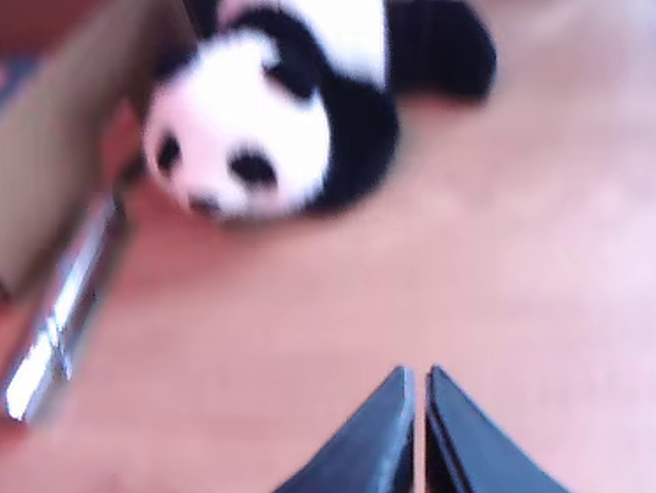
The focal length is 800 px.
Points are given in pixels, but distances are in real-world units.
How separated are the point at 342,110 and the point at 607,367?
157 millimetres

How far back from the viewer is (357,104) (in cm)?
34.7

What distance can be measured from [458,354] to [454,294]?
28mm

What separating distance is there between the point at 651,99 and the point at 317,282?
0.558 feet

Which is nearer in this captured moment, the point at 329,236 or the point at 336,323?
the point at 336,323

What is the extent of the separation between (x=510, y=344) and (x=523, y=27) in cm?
21.3

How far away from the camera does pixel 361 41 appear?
0.358 meters

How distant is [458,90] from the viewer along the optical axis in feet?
1.241

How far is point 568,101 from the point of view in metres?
0.355

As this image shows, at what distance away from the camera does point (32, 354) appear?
29.7cm

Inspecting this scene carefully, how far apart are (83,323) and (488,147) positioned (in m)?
0.180

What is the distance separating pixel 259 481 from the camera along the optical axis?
0.250 metres

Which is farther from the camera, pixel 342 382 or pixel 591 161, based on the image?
pixel 591 161

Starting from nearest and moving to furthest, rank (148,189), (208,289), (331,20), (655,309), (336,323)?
(655,309)
(336,323)
(208,289)
(331,20)
(148,189)

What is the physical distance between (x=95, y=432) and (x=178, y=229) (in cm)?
10.1

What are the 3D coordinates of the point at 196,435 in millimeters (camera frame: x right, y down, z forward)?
(-43, 62, 270)

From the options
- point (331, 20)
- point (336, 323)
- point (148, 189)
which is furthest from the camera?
point (148, 189)

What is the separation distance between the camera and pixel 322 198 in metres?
0.334

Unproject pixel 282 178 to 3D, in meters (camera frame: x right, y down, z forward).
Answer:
(-0.018, -0.027, 0.319)

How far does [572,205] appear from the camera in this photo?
0.305m

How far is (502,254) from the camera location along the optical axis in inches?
11.62

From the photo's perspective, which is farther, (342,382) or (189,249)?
(189,249)

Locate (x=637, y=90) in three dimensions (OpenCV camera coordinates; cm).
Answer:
(13.9, -7.0, 34.8)
